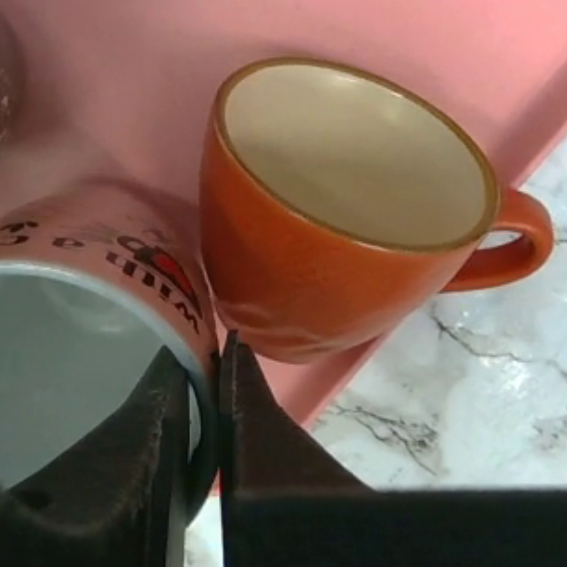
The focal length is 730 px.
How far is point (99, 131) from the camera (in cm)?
19.9
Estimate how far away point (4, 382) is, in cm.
16.6
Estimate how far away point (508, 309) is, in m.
0.21
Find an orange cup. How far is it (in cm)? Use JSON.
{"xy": [352, 203], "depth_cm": 15.1}
